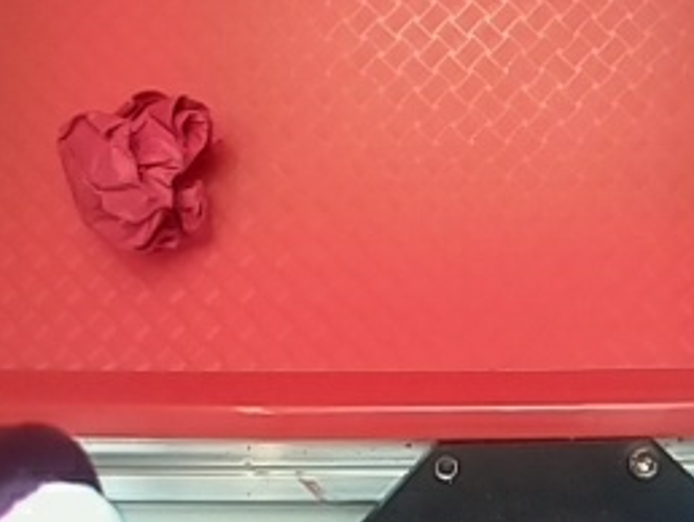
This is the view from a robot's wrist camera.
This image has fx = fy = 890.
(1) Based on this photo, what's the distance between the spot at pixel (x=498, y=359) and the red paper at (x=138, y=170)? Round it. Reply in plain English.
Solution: My estimate is 6 inches.
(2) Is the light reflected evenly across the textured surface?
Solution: No, the reflection is noticeably brighter toward the upper right, where the woven pattern stands out.
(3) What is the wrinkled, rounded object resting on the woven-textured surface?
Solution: A crumpled ball of paper
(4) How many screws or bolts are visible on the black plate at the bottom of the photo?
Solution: There are two visible on the black plate.
